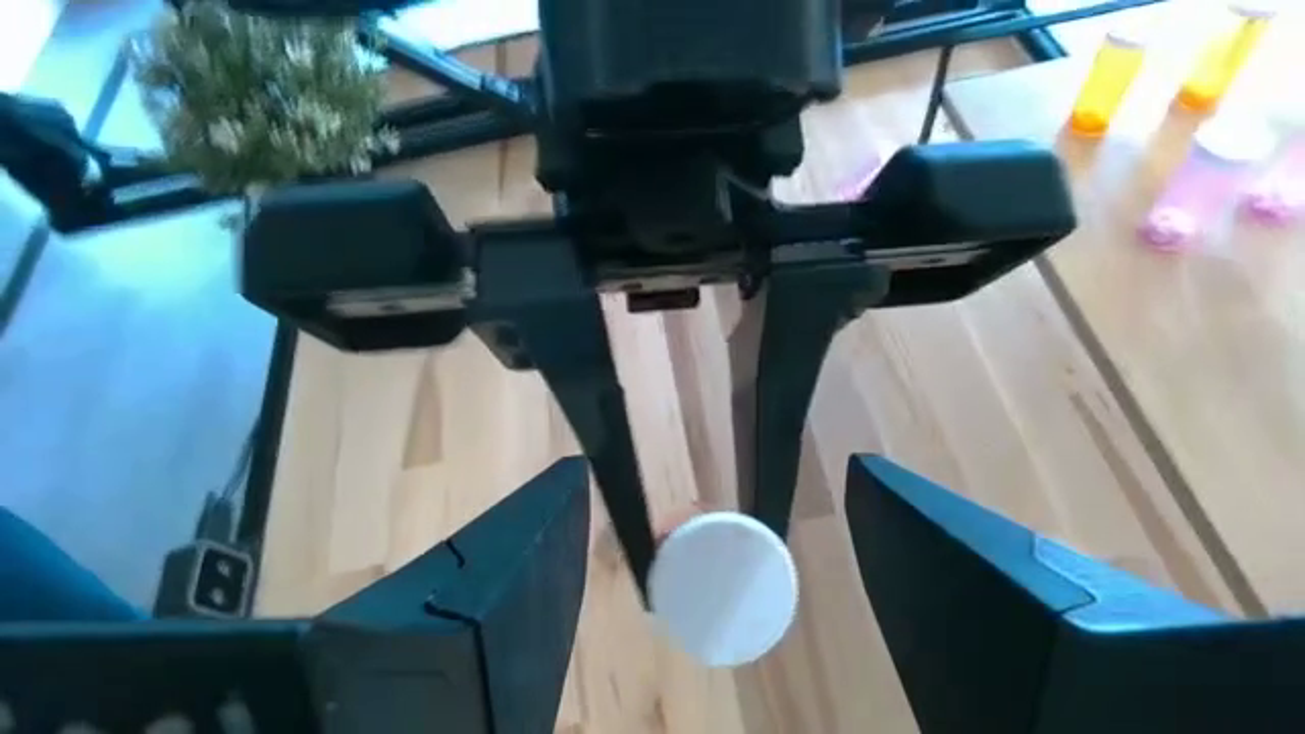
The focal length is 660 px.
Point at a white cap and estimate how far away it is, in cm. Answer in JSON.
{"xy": [722, 573], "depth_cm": 11.7}
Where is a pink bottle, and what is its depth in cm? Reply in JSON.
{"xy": [1234, 139], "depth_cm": 28.8}
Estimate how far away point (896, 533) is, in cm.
8.8
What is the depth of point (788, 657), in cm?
39.3
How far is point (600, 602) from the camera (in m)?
0.423
